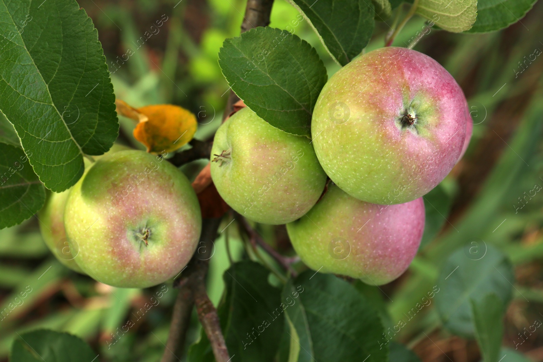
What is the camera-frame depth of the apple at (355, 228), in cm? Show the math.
Edge pixels: (285, 225), (424, 225)
Actual size across the line of sight: about 6.3 cm
Apparent size = 424 - 285 = 139 px
Focal length: about 930 px
Depth = focal length * actual size / apparent size = 930 * 6.3 / 139 = 42.2 cm
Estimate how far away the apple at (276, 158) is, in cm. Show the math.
Edge pixels: (213, 141), (319, 197)
Actual size across the line of sight: about 5.2 cm
Apparent size = sqrt((319 - 213)^2 + (197 - 141)^2) = 120 px
Depth = focal length * actual size / apparent size = 930 * 5.2 / 120 = 40.3 cm
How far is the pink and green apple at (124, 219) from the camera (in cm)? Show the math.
Edge pixels: (132, 150), (133, 288)
Actual size across the line of sight: about 6.1 cm
Apparent size = sqrt((133 - 132)^2 + (288 - 150)^2) = 138 px
Depth = focal length * actual size / apparent size = 930 * 6.1 / 138 = 41.1 cm
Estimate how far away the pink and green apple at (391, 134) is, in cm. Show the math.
Edge pixels: (311, 125), (471, 125)
Actual size across the line of sight: about 6.6 cm
Apparent size = 471 - 311 = 160 px
Depth = focal length * actual size / apparent size = 930 * 6.6 / 160 = 38.4 cm
